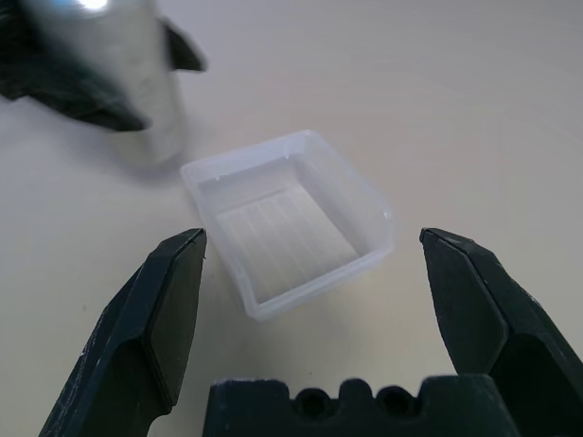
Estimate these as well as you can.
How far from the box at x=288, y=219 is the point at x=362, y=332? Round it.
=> Around 10 cm
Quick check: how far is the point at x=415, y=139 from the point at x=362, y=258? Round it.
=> Around 16 cm
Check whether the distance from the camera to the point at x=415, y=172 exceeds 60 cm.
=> No
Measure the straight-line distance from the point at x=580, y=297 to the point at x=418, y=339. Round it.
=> Around 12 cm
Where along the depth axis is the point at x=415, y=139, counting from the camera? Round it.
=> Around 36 cm
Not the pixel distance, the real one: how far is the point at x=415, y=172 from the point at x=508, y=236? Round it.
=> Around 9 cm
